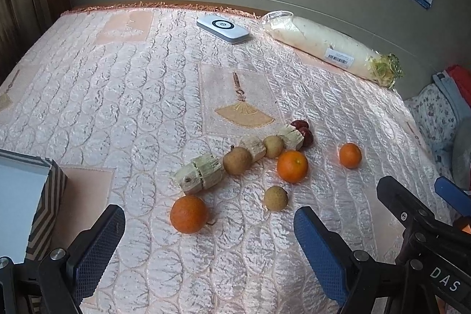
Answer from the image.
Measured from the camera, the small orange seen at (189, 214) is 17 cm away.
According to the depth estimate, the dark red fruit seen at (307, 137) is 24 cm from the camera.
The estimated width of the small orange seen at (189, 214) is 3 cm.
